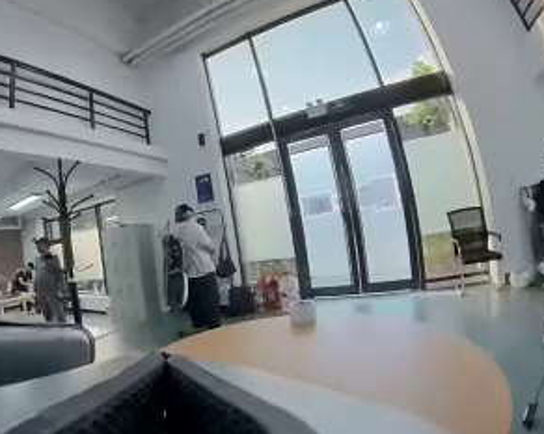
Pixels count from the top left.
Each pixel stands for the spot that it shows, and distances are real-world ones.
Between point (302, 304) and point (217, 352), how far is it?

0.42 meters.

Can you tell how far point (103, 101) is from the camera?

3.49 meters.

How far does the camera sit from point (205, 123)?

4.13 meters.

